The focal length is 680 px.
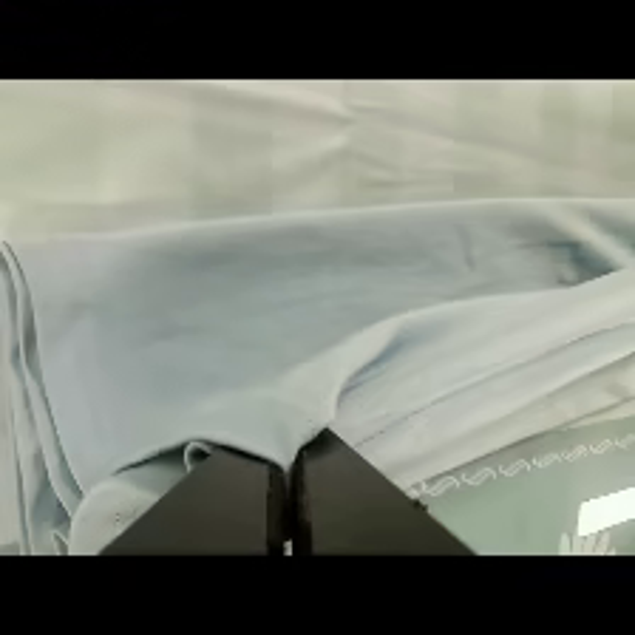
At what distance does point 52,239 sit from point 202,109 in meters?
0.08

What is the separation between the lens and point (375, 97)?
13.05 inches

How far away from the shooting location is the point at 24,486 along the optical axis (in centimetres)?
23.8

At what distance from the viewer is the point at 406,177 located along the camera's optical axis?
0.35 m

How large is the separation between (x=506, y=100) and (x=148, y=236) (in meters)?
0.24

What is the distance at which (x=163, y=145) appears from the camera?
0.879 feet

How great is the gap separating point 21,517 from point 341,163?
0.669 ft

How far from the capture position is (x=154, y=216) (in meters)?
0.27

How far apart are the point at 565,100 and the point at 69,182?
1.041 feet

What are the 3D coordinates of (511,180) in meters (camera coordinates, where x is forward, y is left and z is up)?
(0.396, -0.126, 0.087)

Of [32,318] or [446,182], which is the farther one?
[446,182]

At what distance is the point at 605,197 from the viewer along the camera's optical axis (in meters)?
0.46

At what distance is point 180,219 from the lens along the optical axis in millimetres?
274

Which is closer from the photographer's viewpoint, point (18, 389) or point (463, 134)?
point (18, 389)

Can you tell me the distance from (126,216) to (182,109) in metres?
0.05

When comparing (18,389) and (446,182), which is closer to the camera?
(18,389)

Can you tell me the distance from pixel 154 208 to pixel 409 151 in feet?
0.48

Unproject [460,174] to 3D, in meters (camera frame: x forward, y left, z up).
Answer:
(0.370, -0.090, 0.084)

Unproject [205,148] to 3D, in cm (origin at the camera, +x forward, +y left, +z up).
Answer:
(27.9, 3.7, 7.4)

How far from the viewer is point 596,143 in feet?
1.46

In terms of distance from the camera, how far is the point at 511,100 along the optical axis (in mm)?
392
